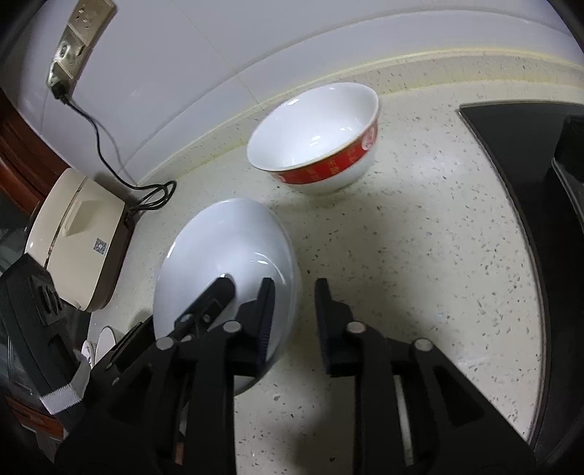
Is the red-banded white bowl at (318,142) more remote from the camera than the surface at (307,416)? yes
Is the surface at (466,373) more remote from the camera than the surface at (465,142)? no
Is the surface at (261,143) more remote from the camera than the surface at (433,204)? yes
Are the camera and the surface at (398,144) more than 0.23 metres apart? no
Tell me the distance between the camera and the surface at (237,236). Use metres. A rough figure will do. Looking through the camera, the surface at (237,236) is about 0.15 metres away.
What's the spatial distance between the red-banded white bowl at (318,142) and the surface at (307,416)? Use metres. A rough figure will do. Measured in 3D, the distance from the red-banded white bowl at (318,142) to the surface at (307,416) is 0.21 metres.
